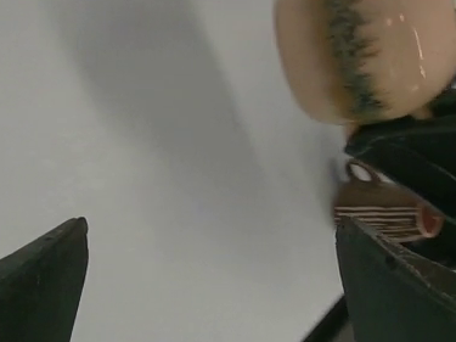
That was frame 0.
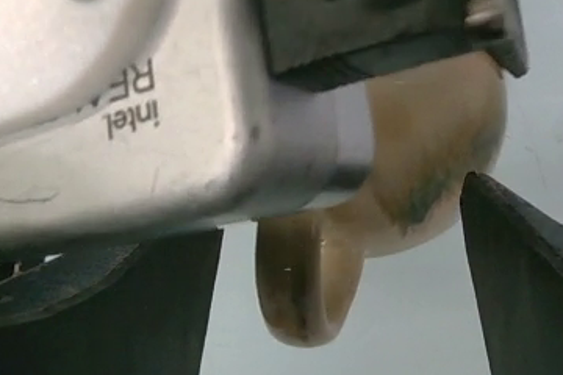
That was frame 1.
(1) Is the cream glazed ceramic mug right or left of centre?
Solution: right
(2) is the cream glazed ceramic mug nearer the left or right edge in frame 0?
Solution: right
